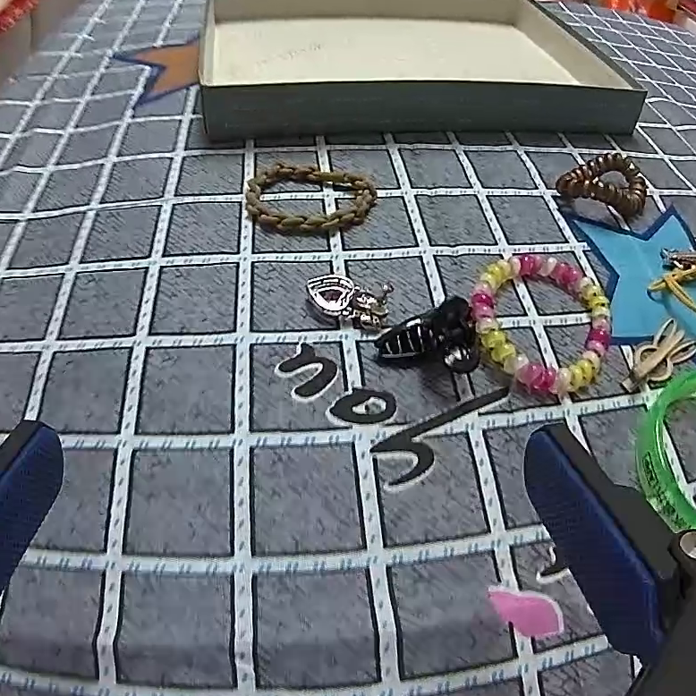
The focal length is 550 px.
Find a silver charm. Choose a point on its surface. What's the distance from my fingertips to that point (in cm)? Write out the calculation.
Where the fingertips would meet: pixel (289, 411), depth ≈ 13.1 cm
Silver charm: pixel (336, 298), depth ≈ 21.6 cm
Forward = object depth − fingertip depth = 21.6 − 13.1 = 8.5 cm
Right of the fingertips ≈ 1.8 cm
Down from the fingertips ≈ -2.3 cm
Straight-line distance = √(forward² + right² + down²) = √(8.5² + 1.8² + (-2.3)²) = 9.0 cm
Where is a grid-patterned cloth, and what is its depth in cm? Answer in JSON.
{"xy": [227, 622], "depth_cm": 13.2}
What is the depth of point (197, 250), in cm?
24.1
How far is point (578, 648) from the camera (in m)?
0.118
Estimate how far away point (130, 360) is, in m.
0.199
